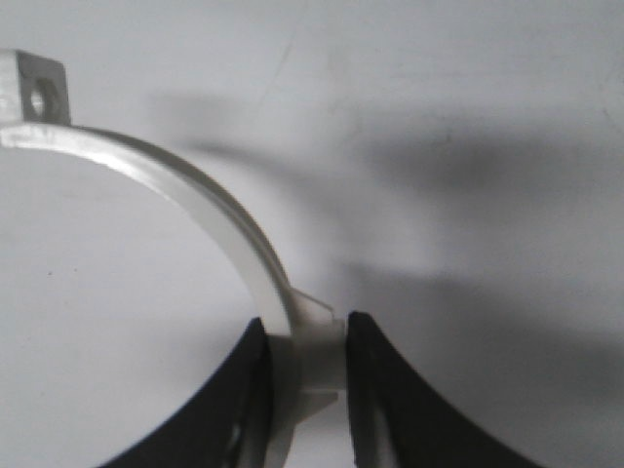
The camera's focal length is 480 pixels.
Tell me the distance from the camera to the spot at (460, 108). [mm] No need to be exact. Answer: 160mm.
Tell me the distance from the camera to the spot at (267, 81). [mm] No need to be exact. Answer: 165mm.
Tell me the distance from the camera to the spot at (206, 118). [mm] No need to be exact. Answer: 169mm.
Tell me the distance from the camera to the spot at (302, 394). [mm] No need to be exact. Answer: 106mm.
Tell me the distance from the camera to the spot at (211, 392). [mm] No need to be exact. Answer: 81mm.
Tell me the distance from the camera to the spot at (297, 271). [mm] No need to be exact. Answer: 170mm.
How far away from the viewer does the spot at (118, 294) sit? [mm] No need to be exact. Answer: 176mm.
What's the distance between the spot at (460, 108) and the spot at (206, 118)? [mm] No need to be exact. Answer: 87mm.
